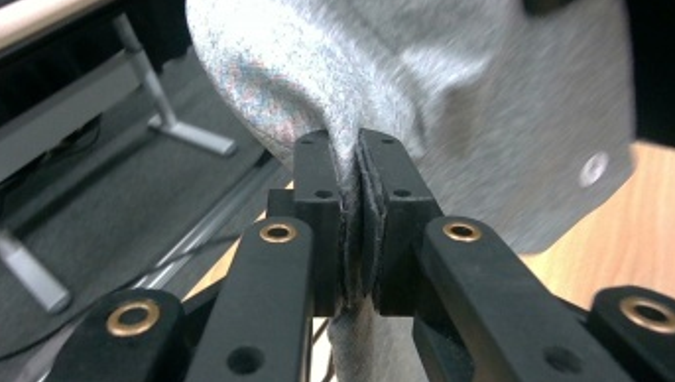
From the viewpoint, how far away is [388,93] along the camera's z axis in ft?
0.511

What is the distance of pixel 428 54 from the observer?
0.164 metres

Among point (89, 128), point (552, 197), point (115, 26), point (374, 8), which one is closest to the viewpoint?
point (374, 8)

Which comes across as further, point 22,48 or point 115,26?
point 115,26

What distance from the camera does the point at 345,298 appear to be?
0.101 metres

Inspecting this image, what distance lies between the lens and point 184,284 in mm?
1254

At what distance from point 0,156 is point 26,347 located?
0.604 meters

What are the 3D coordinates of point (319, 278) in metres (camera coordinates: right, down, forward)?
(-0.004, 0.018, 0.089)

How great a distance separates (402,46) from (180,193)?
1.494 meters

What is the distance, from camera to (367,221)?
9.9 cm

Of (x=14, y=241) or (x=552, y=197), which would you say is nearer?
(x=552, y=197)

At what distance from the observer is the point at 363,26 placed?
15.4 cm

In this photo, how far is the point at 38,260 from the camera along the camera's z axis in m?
1.382

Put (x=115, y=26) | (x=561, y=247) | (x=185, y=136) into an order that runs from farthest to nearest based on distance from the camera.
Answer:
(x=185, y=136)
(x=115, y=26)
(x=561, y=247)

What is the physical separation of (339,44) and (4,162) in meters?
1.596

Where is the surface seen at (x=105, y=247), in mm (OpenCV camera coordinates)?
(-777, 188, 1389)

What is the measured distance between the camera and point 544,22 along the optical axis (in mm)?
174

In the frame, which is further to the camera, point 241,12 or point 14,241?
point 14,241

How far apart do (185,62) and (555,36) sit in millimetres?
2372

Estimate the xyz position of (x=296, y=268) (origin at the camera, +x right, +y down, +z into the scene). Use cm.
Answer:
(-0.7, 1.2, 6.7)

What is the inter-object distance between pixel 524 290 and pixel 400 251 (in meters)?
0.028

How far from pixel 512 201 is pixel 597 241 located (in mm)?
287

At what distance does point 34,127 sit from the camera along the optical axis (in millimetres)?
1366
